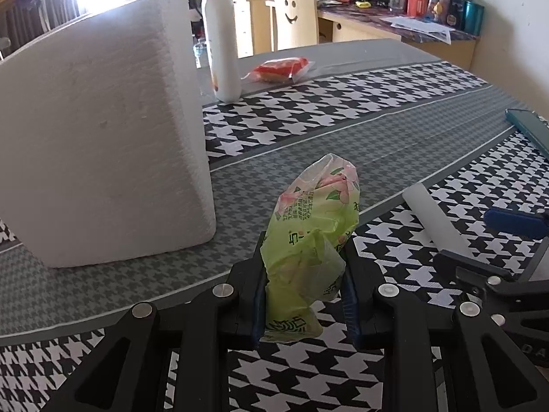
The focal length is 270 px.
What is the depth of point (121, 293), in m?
0.143
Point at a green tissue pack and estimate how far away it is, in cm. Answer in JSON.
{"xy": [313, 237], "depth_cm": 8.8}
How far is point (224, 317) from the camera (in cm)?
7.0
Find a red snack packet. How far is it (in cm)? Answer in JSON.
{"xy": [281, 69], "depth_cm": 36.9}
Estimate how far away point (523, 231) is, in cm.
14.9
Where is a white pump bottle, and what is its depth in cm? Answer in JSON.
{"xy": [220, 37], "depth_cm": 27.9}
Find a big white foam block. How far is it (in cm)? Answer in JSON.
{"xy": [81, 135], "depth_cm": 9.8}
